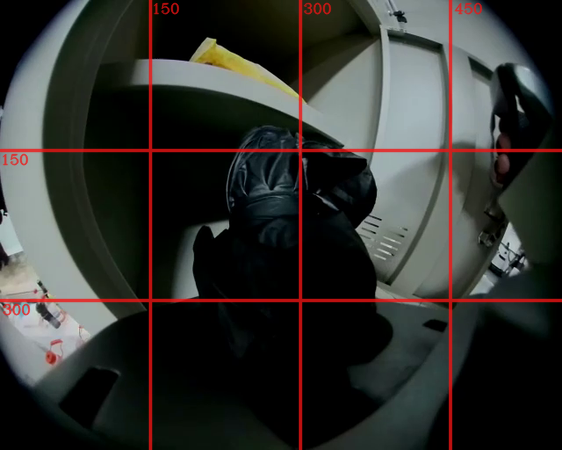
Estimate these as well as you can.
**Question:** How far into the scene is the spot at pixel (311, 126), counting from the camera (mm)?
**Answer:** Maybe 139 mm.

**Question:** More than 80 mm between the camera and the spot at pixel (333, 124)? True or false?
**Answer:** true

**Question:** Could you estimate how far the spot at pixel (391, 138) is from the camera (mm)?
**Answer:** Approximately 315 mm.

